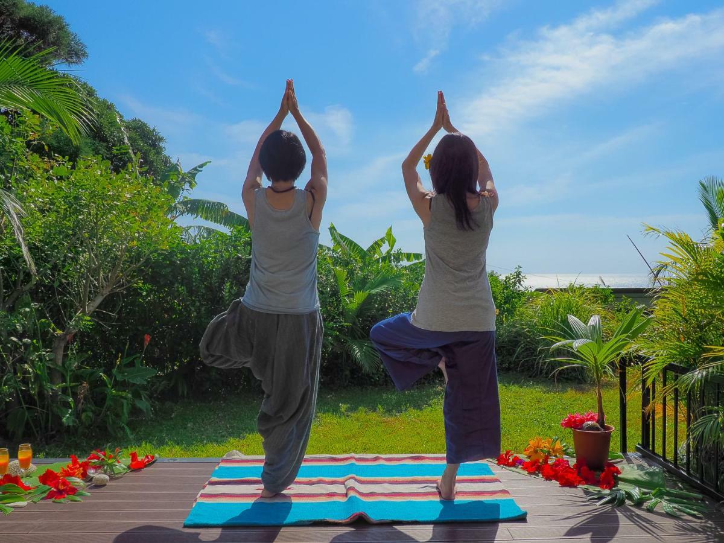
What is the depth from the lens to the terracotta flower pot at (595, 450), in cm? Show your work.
Opposite edges: (612, 426), (578, 462)
Actual size across the line of sight ≈ 30.1 cm
Apparent size = sqrt((612 - 578)^2 + (462 - 426)^2) = 50 px
Focal length ≈ 580 px
Depth = focal length * actual size / apparent size = 580 * 30.1 / 50 = 349.2 cm
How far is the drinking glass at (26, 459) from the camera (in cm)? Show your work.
Opposite edges: (24, 443), (24, 472)
Actual size across the line of sight ≈ 17.5 cm
Apparent size = 472 - 443 = 29 px
Depth = focal length * actual size / apparent size = 580 * 17.5 / 29 = 350.0 cm
